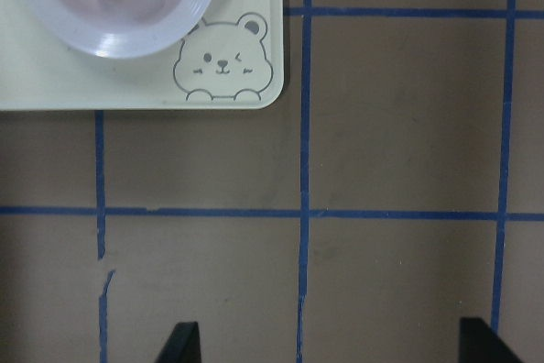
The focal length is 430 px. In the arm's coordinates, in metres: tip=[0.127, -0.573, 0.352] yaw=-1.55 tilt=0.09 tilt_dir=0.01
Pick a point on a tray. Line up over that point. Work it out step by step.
Tray: pixel (236, 38)
Going straight down, the gripper lands at: (306, 218)
Offset right in the image ≈ -0.077 m
Offset up in the image ≈ 0.211 m
Image right, in the arm's axes = (cos(yaw), sin(yaw)) = (cos(-1.55), sin(-1.55)) = (0.021, -1.000)
Image up, in the arm's axes = (-sin(yaw), cos(yaw)) = (1.000, 0.021)
Move = offset right × image right + offset up × image up = -0.077 × (0.021, -1.000) + 0.211 × (1.000, 0.021) = (0.209, 0.081) m
Goal = tip + move = (0.127, -0.573) + (0.209, 0.081) = (0.336, -0.492) m
Length of the move = √(0.209² + 0.081²) = 0.224 m
Lined up before the move (within 0.02 m)? 0.224 ≥ 0.02, so no
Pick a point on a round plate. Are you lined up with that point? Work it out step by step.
Round plate: pixel (133, 19)
Going straight down, the gripper lands at: (306, 218)
Offset right in the image ≈ -0.193 m
Offset up in the image ≈ 0.234 m
Image right, in the arm's axes = (cos(yaw), sin(yaw)) = (cos(-1.55), sin(-1.55)) = (0.021, -1.000)
Image up, in the arm's axes = (-sin(yaw), cos(yaw)) = (1.000, 0.021)
Move = offset right × image right + offset up × image up = -0.193 × (0.021, -1.000) + 0.234 × (1.000, 0.021) = (0.230, 0.198) m
Goal = tip + move = (0.127, -0.573) + (0.230, 0.198) = (0.357, -0.375) m
Length of the move = √(0.230² + 0.198²) = 0.303 m
Lined up (within 0.02 m)? 0.303 ≥ 0.02, so no
